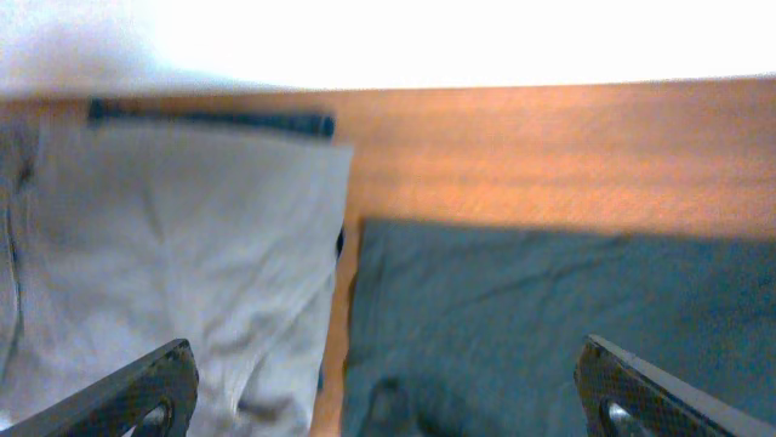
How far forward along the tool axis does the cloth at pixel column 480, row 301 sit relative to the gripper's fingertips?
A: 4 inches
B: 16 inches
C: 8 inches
C
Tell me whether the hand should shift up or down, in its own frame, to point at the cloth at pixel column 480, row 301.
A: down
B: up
A
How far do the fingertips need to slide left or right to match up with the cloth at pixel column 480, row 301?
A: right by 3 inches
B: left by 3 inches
A
